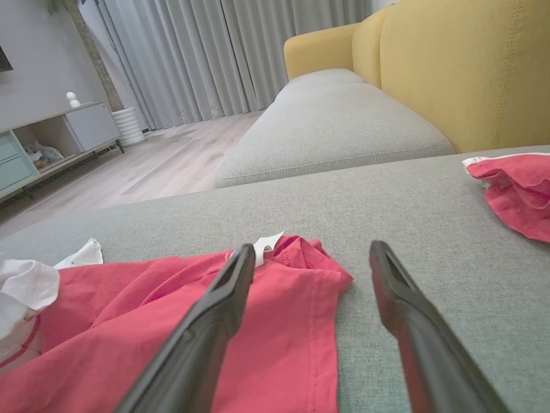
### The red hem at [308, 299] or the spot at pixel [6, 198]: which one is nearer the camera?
red hem at [308, 299]

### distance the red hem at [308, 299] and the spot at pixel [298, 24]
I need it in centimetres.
371.2

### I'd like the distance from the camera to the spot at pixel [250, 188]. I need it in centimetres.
43.9

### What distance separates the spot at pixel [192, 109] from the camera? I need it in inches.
151.1

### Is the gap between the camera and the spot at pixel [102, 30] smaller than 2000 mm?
no

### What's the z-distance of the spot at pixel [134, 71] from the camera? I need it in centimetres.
371.8

